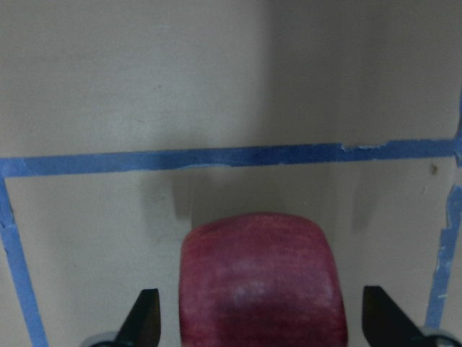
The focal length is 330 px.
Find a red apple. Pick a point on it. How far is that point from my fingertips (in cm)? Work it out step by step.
Where the fingertips would meet: at (258, 295), depth ≈ 16.0 cm
Red apple: at (258, 281), depth ≈ 12.3 cm
Forward = object depth − fingertip depth = 12.3 − 16.0 = -3.7 cm
Right of the fingertips ≈ -0.3 cm
Down from the fingertips ≈ -1.8 cm
Distance = √(forward² + right² + down²) = √((-3.7)² + (-0.3)² + (-1.8)²) = 4.1 cm
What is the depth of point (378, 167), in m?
0.172
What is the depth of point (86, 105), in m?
0.157
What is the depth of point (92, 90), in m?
0.155
